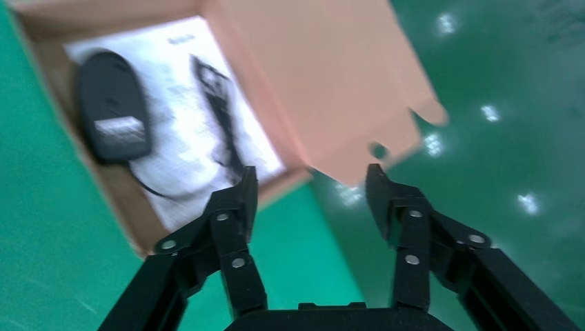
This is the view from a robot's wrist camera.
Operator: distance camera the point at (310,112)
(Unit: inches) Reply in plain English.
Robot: The point at (310,112) lies at roughly 13.5 inches from the camera.
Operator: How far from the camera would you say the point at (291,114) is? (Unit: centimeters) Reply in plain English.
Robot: The depth of the point at (291,114) is 33.4 centimeters.
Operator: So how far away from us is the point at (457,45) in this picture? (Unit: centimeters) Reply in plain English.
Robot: In camera coordinates, the point at (457,45) has a depth of 51.4 centimeters.
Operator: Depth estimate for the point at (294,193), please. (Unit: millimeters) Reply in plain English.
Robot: The distance between the lens and the point at (294,193) is 376 millimeters.
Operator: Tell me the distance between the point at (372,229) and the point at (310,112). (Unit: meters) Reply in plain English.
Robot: The distance of the point at (372,229) from the point at (310,112) is about 0.190 meters.
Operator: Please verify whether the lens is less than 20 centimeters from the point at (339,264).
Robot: no
